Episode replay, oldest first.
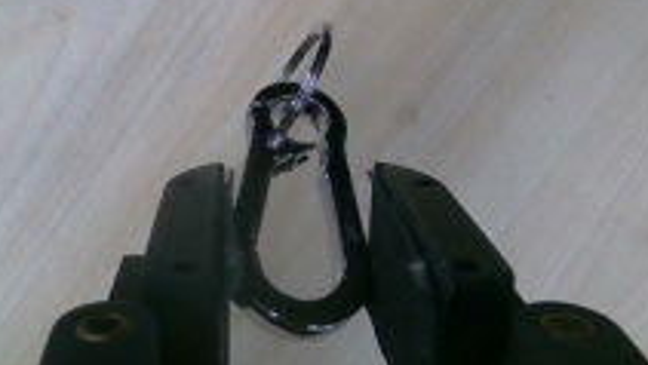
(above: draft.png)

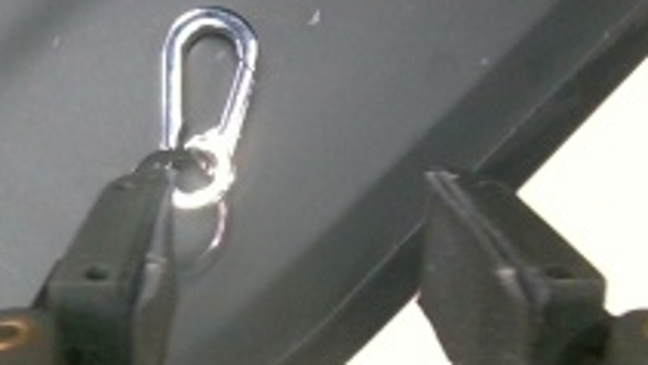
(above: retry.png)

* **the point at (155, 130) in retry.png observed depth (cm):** 16.1
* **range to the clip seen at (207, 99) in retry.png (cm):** 16.4
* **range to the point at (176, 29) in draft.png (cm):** 16.8
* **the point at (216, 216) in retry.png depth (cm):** 16.3
